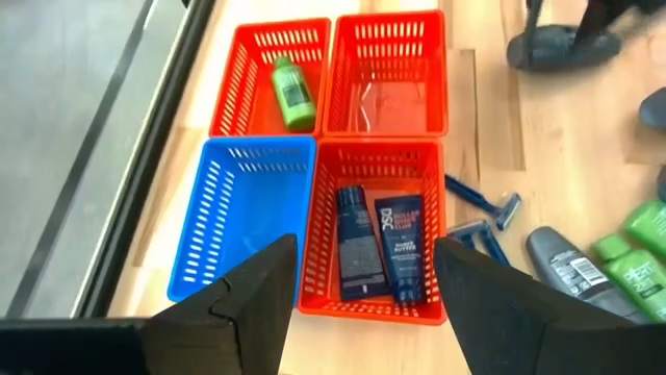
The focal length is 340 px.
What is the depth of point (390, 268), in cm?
29.0
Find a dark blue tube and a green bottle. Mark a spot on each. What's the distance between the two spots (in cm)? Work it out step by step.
Dark blue tube: at (401, 208), depth: about 32.1 cm
Green bottle: at (292, 93), depth: about 36.9 cm
Gap across the image: about 16.5 cm
Depth gap = 36.9 - 32.1 = 4.8 cm
Straight-line distance = sqrt(gap across the image^2 + depth gap^2) = sqrt(16.5^2 + 4.8^2) = 17.2 cm
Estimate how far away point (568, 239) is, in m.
0.296
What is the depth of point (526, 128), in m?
0.342
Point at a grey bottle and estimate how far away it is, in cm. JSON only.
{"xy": [567, 271], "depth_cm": 26.5}
